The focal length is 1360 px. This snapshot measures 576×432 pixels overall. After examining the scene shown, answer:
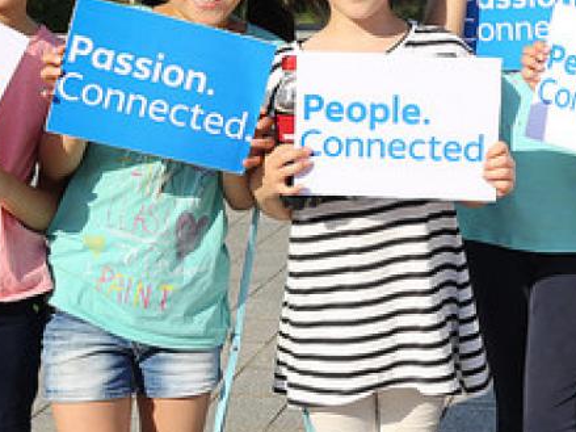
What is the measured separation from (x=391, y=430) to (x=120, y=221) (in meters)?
0.80

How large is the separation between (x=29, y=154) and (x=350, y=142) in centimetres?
77

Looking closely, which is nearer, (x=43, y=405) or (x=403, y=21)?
(x=403, y=21)

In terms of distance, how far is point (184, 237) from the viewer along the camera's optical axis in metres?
3.18

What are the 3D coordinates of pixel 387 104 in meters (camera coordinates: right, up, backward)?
(0.23, 0.25, -3.11)

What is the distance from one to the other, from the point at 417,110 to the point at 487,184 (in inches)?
9.1

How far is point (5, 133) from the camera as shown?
3.24 meters

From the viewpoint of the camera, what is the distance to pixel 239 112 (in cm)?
317

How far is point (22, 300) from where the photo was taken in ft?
10.3

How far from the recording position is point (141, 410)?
3259 mm

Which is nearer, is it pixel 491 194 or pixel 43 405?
pixel 491 194

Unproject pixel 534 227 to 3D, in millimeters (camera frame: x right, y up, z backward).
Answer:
(606, -31, -3319)

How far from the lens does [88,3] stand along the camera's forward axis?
3100 millimetres

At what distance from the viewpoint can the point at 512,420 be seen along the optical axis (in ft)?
11.7

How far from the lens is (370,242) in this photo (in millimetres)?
3152

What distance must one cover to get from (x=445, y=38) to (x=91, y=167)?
883mm

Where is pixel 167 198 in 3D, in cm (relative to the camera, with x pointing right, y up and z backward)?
(-27, 4, -319)

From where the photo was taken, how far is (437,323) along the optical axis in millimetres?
3122

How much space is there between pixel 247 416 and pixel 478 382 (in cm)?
221

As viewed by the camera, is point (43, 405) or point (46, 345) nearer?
point (46, 345)

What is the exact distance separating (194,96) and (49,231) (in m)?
0.46
